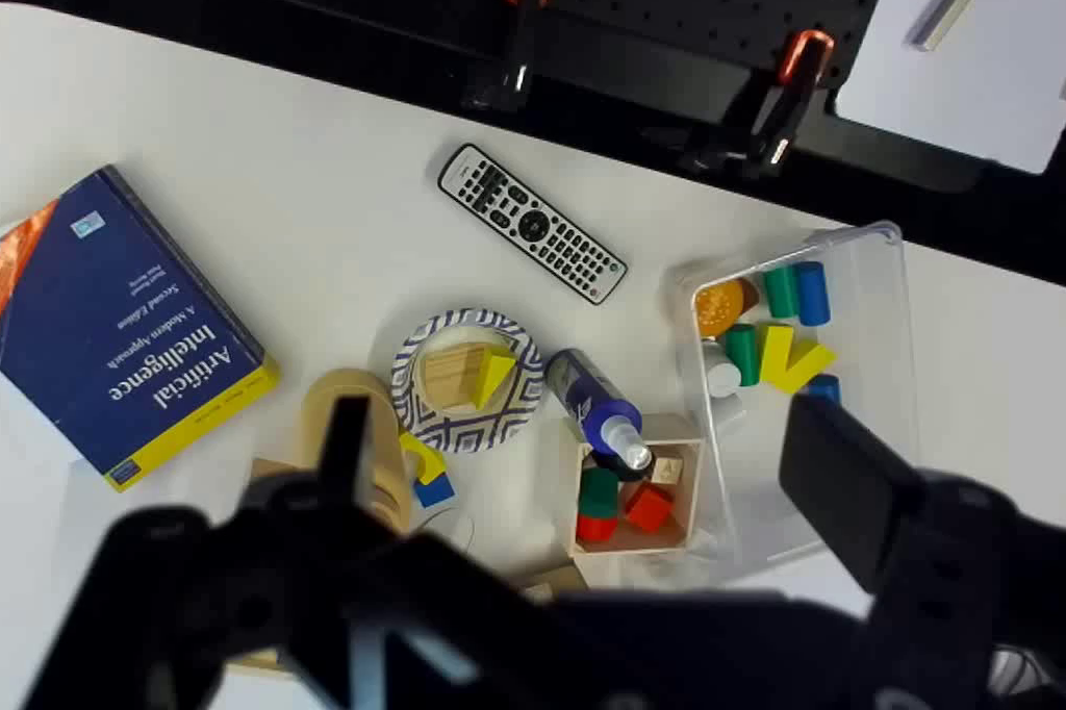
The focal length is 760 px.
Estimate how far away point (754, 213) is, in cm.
77.0
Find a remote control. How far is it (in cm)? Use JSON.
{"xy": [533, 224], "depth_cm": 72.1}
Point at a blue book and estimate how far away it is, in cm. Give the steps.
Pixel: (98, 326)
Edges: (17, 227), (194, 441)
Size in pixels = sqrt((194 - 17)^2 + (441 - 227)^2) = 278 px
Real size ≈ 24.1 cm
Depth = focal length * real size / size in pixels = 760 * 24.1 / 278 = 65.9 cm
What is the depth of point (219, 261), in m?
0.71
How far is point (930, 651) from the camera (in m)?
0.08
